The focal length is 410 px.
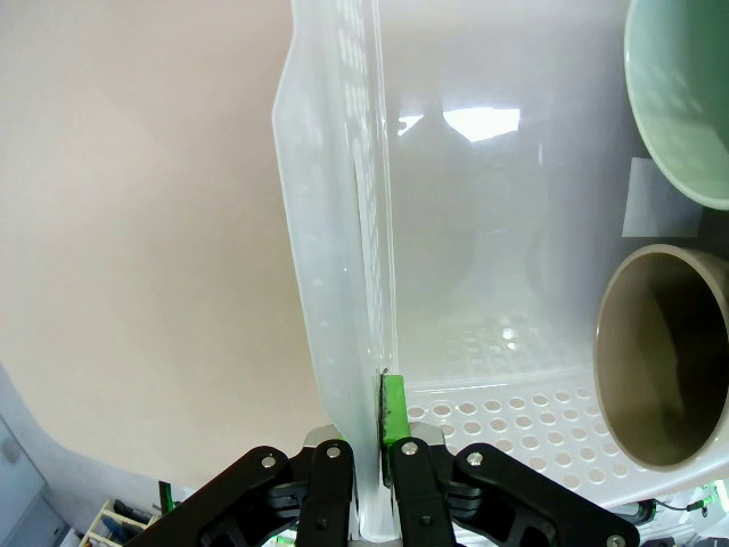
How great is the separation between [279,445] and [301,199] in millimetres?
250

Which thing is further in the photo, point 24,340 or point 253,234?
point 24,340

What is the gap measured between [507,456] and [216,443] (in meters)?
0.264

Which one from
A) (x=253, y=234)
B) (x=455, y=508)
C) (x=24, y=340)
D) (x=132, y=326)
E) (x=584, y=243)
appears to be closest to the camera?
(x=455, y=508)

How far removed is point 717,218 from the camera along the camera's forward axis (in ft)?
0.494

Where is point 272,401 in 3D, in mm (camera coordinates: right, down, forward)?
(-60, 80, 259)

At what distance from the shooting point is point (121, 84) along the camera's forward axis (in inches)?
6.89

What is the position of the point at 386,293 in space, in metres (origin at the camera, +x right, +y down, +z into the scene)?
(0.011, 0.007, 0.207)

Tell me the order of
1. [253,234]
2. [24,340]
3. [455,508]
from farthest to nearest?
[24,340] → [253,234] → [455,508]

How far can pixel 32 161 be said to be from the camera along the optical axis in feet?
0.666

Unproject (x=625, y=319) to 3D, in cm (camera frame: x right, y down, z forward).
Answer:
(12.4, 1.9, 16.9)

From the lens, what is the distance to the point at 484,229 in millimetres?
186

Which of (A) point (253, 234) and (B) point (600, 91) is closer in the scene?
(B) point (600, 91)

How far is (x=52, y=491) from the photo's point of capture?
286.2 cm

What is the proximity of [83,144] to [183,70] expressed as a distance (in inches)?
3.30

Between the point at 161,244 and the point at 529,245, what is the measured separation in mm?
197

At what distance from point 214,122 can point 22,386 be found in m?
0.393

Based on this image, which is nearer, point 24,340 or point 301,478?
point 301,478

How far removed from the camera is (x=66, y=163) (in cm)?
20.1

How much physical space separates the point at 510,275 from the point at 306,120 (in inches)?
5.84

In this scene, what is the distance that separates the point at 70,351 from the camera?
0.279m

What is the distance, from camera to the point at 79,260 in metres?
0.233

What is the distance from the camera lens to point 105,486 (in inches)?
94.66
